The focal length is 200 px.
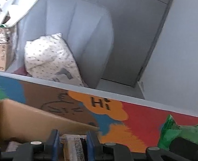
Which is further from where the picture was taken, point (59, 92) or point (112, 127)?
point (59, 92)

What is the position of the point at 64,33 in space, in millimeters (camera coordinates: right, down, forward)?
(-181, -251, 1035)

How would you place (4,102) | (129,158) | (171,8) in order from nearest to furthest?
(129,158) → (4,102) → (171,8)

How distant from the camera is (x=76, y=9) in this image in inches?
40.26

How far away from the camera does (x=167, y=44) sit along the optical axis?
1.817 m

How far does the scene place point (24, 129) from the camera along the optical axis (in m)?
0.285

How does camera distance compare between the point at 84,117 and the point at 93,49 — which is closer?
the point at 84,117

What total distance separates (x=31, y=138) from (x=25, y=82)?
0.239m

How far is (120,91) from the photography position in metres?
2.116

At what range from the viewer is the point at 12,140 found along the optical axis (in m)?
0.296

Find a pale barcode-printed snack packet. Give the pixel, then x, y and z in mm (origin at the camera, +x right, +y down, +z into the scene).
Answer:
[76,157], at (-15, 53, 131)

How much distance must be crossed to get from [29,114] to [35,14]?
0.791 metres

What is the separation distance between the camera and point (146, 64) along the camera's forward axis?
217.0 cm

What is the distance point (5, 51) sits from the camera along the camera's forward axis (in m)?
1.615

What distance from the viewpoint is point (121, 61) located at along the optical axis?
84.06 inches

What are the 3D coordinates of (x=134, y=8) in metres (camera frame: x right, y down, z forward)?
(0.364, -0.702, 1.860)

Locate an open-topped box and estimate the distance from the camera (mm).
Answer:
[33, 122], 279 mm

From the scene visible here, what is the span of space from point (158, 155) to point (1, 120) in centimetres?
26.0

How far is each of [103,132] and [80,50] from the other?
69.1 cm
